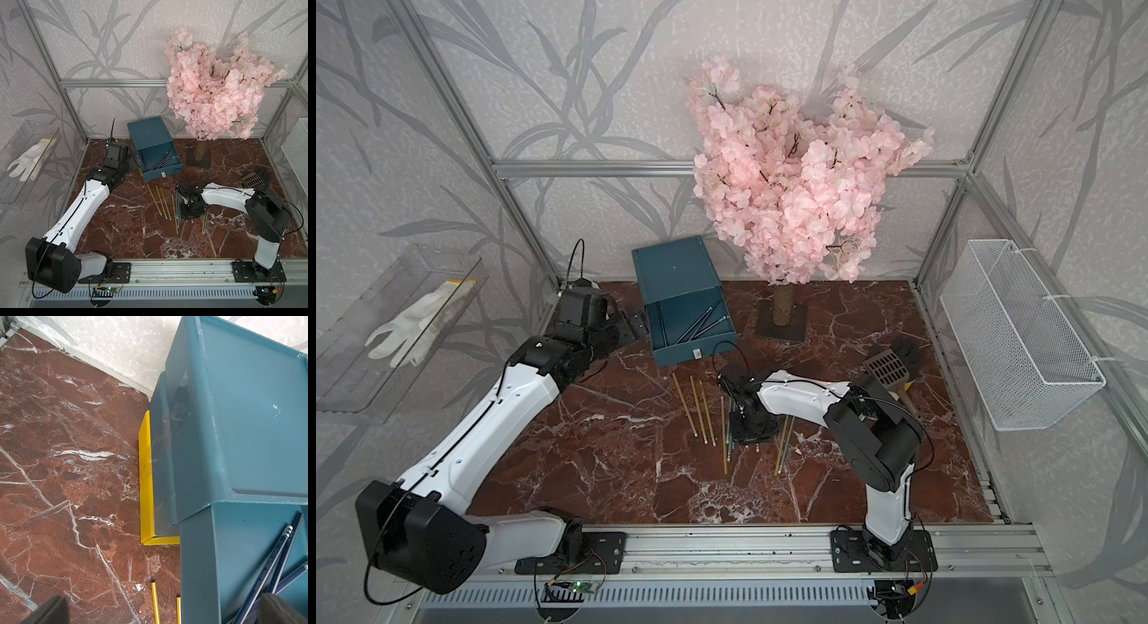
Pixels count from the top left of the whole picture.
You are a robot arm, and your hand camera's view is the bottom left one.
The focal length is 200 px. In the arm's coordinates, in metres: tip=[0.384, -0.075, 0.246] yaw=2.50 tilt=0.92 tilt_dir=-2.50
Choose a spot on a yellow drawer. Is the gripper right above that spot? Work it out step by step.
Yellow drawer: at (145, 485)
Spot straight below the gripper: (107, 589)
Error right in the picture: about 0.042 m
Error up in the picture: about 0.149 m
Picture right, in the arm's axes = (cos(yaw), sin(yaw)) = (cos(2.50), sin(2.50)) = (-0.801, 0.598)
Picture up, in the arm's axes = (-sin(yaw), cos(yaw)) = (-0.598, -0.801)
Move = error right * picture right + error up * picture up = 0.042 * (-0.801, 0.598) + 0.149 * (-0.598, -0.801) = (-0.123, -0.094) m
Goal = tip + move = (0.384, -0.075) + (-0.123, -0.094) = (0.261, -0.169) m
Distance to move = sqrt((-0.123)^2 + (-0.094)^2) = 0.155 m
Lined up (within 0.02 m)? 0.155 >= 0.02, so no
